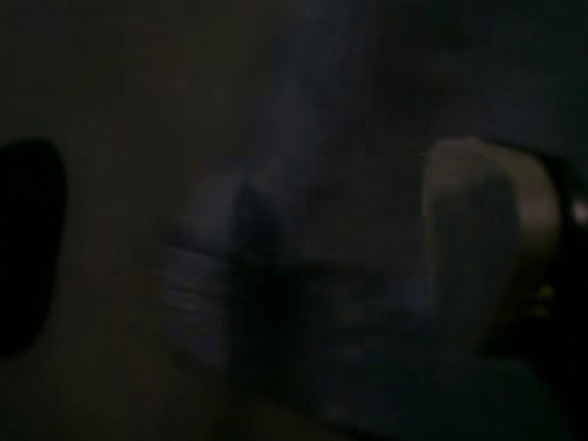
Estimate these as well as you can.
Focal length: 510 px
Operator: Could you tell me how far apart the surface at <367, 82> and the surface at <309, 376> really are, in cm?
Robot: roughly 12.8 cm
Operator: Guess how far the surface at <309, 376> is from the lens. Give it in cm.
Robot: roughly 22.9 cm
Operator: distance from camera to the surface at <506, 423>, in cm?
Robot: roughly 21.2 cm
